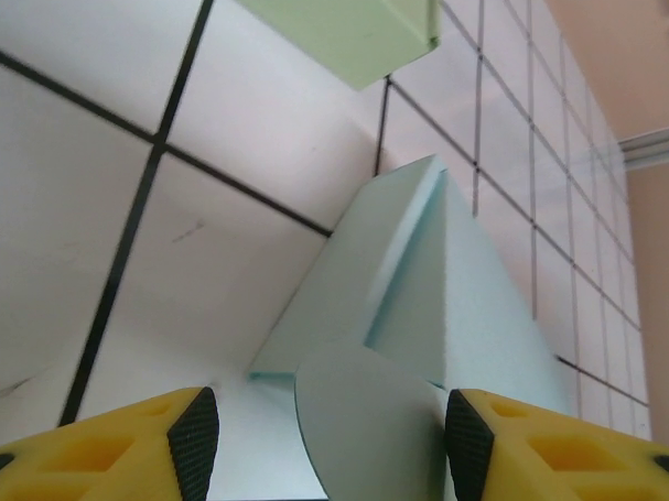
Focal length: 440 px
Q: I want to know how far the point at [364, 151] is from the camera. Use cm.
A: 21 cm.
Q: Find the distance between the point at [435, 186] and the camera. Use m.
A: 0.18 m.
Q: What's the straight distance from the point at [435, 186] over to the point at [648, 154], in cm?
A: 75 cm.
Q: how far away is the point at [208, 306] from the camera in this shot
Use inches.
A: 5 in.
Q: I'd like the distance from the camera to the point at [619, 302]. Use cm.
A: 55 cm.
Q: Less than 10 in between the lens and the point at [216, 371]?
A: Yes.
